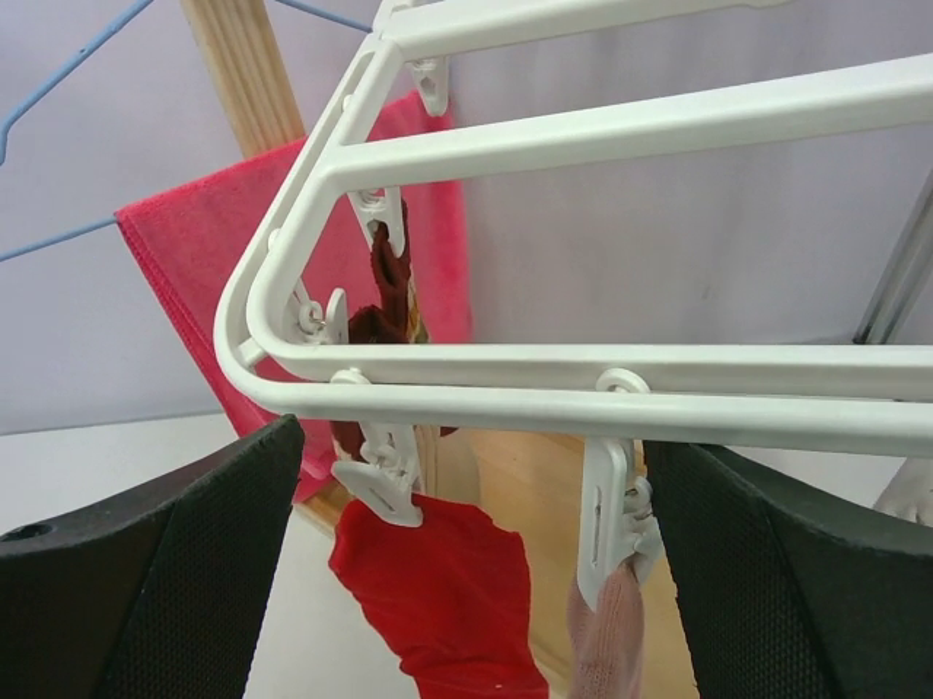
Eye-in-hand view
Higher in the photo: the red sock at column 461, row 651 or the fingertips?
the fingertips

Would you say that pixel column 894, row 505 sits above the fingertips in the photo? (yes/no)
no

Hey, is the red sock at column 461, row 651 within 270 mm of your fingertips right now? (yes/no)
yes

